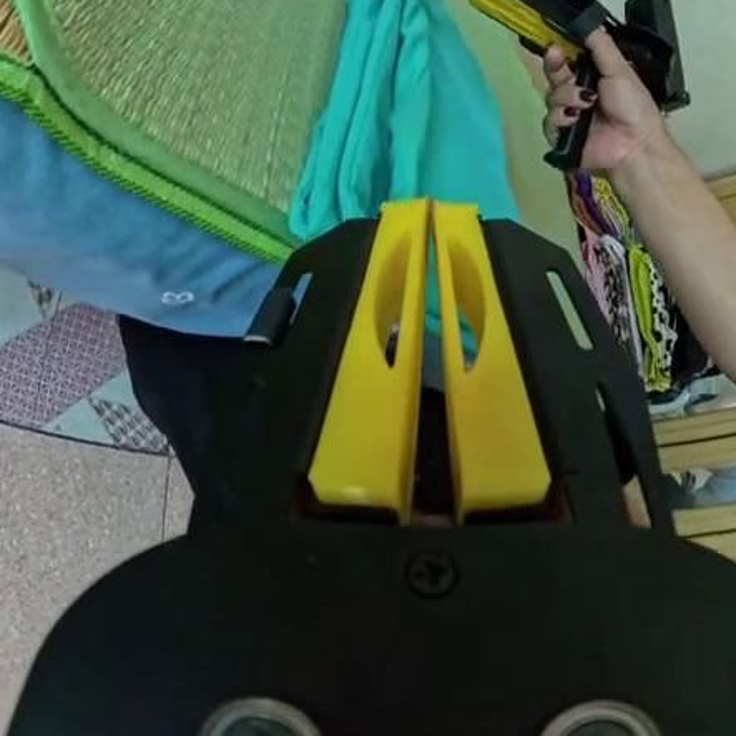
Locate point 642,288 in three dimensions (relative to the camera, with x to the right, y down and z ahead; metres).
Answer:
(0.701, -0.170, 1.059)

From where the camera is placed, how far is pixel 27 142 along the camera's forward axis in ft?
0.523

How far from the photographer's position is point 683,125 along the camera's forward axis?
54.34 inches

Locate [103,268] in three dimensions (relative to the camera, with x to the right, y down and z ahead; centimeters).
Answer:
(-15.4, -4.7, 24.6)

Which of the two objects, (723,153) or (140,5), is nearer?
(140,5)

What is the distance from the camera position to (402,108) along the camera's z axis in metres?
0.317

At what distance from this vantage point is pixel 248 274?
0.285 m

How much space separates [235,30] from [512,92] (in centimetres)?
73.7

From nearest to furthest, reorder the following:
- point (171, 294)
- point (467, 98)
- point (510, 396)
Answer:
1. point (510, 396)
2. point (171, 294)
3. point (467, 98)

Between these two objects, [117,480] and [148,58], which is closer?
[148,58]

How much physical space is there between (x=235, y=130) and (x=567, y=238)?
3.046ft

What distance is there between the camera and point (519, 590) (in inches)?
2.14

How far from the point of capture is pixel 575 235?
1075mm

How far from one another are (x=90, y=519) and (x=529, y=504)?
871 millimetres

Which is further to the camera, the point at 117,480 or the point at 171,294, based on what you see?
the point at 117,480

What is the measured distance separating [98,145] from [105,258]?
7.1cm

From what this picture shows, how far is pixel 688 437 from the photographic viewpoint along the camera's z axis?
170.6cm

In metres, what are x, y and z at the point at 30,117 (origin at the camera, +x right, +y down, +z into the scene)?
(-0.144, -0.088, 0.146)

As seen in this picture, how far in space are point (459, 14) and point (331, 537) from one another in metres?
0.777

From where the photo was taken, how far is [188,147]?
0.212 m

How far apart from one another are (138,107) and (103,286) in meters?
0.131

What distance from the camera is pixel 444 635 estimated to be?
5.3cm

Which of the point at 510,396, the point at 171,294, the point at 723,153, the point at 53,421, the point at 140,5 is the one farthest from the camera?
the point at 723,153
